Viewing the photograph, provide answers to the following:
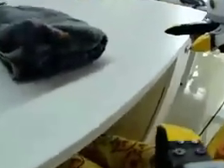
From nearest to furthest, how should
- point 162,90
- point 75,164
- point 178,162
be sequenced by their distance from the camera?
point 178,162
point 75,164
point 162,90

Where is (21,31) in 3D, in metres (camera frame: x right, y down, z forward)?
(-0.123, -0.070, 0.213)

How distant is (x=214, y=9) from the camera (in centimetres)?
35.1

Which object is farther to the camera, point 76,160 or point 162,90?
point 162,90

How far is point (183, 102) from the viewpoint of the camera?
1707 millimetres

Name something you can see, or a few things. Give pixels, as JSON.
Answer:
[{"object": "towel", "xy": [43, 40]}]

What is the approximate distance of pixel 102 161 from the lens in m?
0.423

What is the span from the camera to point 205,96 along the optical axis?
1.826 m

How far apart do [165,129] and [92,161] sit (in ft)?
1.198

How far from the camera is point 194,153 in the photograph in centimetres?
8.6

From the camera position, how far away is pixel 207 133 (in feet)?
4.370

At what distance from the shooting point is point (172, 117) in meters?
1.515

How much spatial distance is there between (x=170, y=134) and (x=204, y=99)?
77.08 inches

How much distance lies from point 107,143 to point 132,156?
8.0 centimetres

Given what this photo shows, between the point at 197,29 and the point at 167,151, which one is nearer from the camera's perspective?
the point at 167,151

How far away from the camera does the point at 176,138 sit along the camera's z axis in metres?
0.102

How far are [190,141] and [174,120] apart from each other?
4.929ft

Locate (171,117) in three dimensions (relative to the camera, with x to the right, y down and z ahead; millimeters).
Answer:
(537, 309, 1512)
